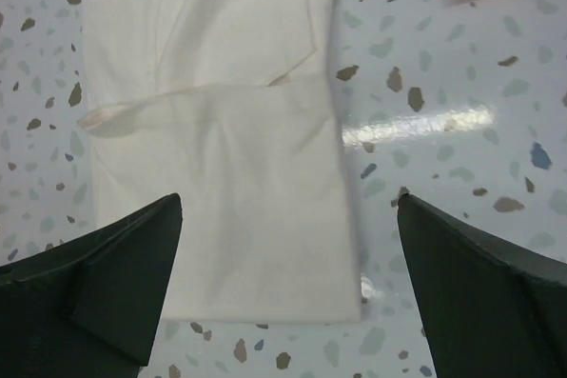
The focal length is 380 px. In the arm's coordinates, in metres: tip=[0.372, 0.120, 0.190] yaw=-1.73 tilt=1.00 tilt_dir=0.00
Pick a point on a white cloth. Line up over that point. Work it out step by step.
White cloth: at (206, 16)
Going straight down, the gripper lands at: (338, 202)
Offset right in the image ~ -0.120 m
Offset up in the image ~ 0.171 m
Image right, in the arm's axes = (cos(yaw), sin(yaw)) = (cos(-1.73), sin(-1.73)) = (-0.159, -0.987)
Image up, in the arm's axes = (-sin(yaw), cos(yaw)) = (0.987, -0.159)
Move = offset right * image right + offset up * image up = -0.120 * (-0.159, -0.987) + 0.171 * (0.987, -0.159) = (0.188, 0.091) m
New position = tip + move = (0.372, 0.120) + (0.188, 0.091) = (0.560, 0.211) m
Distance to move = sqrt(0.188**2 + 0.091**2) = 0.209 m
Lined up before the move (within 0.02 m)? 0.209 >= 0.02, so no
